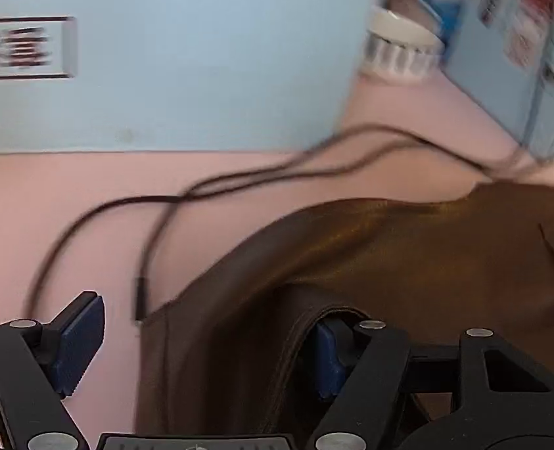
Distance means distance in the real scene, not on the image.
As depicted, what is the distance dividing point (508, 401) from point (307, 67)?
0.24 meters

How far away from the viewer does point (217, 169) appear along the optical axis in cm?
28.6

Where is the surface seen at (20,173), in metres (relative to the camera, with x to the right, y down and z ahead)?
(-0.140, -0.027, 0.242)

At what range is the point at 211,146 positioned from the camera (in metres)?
0.29

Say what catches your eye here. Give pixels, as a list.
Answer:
- brown leather jacket (447,274)

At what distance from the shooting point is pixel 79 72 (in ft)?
0.77

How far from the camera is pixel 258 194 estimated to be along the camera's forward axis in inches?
10.95

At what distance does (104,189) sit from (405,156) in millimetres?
214

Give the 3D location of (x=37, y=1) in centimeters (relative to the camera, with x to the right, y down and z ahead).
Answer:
(-11.5, -10.9, 20.1)

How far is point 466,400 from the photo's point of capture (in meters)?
0.07

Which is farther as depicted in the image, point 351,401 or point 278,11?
point 278,11

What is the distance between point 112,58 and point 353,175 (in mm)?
166

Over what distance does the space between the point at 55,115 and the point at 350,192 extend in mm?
180

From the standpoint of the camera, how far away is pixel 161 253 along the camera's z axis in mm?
229

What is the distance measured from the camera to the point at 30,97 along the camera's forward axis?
0.771 feet

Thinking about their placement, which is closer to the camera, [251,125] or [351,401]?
[351,401]

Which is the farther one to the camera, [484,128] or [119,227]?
[484,128]

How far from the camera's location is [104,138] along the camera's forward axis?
267 millimetres
